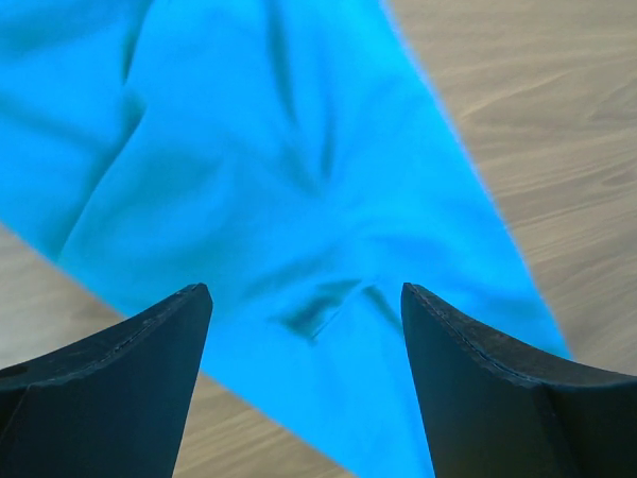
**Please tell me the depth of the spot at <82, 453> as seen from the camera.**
about 7.1 centimetres

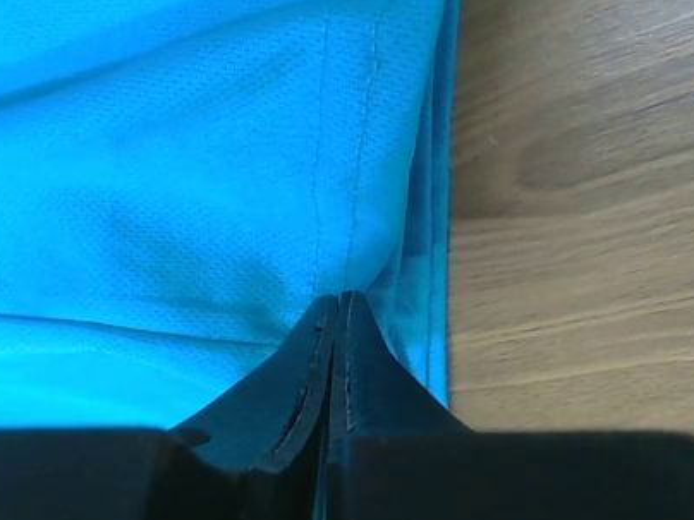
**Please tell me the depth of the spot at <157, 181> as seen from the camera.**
about 15.7 centimetres

